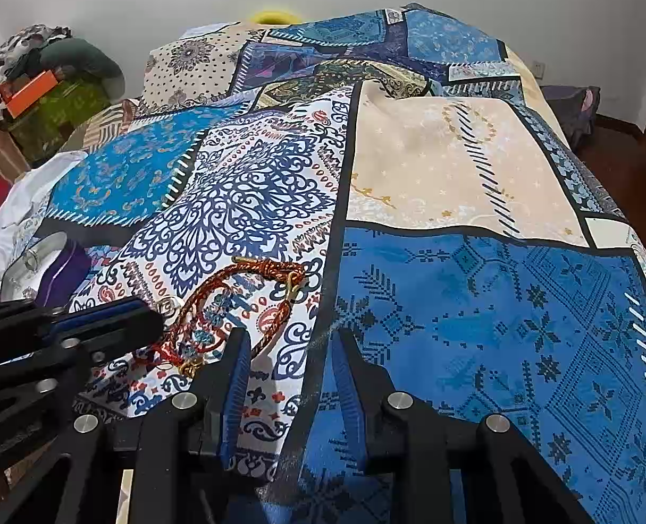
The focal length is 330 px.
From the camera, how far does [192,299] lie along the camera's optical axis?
0.506ft

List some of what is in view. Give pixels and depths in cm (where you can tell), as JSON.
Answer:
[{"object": "patchwork bedspread", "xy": [484, 311], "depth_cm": 13.7}, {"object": "ring", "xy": [168, 305]}]

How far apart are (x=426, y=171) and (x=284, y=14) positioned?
1345 millimetres

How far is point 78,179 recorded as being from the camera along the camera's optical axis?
309 mm

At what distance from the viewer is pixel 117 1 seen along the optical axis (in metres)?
0.959

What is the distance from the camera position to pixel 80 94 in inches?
45.57

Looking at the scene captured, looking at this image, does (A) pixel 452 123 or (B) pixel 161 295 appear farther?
(A) pixel 452 123

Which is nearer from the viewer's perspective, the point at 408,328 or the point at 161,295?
the point at 408,328

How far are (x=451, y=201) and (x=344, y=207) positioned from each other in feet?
0.225

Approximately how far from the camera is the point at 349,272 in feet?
0.500

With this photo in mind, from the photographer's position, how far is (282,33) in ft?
1.930

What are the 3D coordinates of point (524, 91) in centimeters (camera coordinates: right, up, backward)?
(33.5, 27.0, -40.5)

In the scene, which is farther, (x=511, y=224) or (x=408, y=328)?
(x=511, y=224)

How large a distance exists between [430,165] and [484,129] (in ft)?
0.291

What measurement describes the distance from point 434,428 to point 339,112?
23.6cm

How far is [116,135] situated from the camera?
867mm

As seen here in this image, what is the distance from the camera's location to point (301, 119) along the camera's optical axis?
0.761 ft

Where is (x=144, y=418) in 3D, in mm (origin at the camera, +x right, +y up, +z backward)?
(-43, -39, -65)
